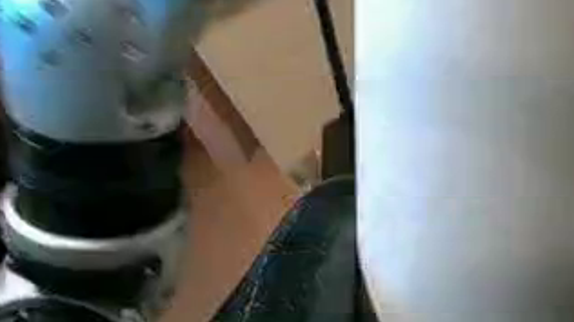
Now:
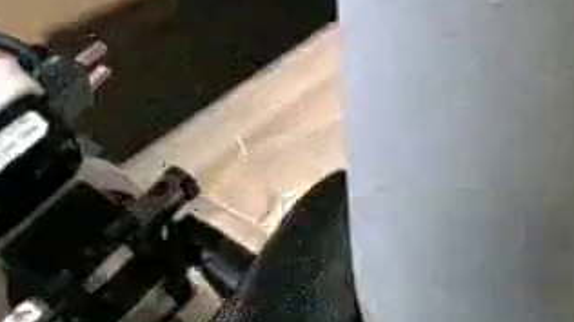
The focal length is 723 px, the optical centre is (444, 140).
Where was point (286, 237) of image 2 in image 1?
on the gripper
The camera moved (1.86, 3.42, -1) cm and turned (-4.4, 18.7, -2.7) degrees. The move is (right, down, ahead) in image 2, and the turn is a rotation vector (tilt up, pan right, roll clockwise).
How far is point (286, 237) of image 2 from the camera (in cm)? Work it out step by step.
In image 1: it moves with the camera, so can't triangulate
Estimated depth ~ 7.8 cm
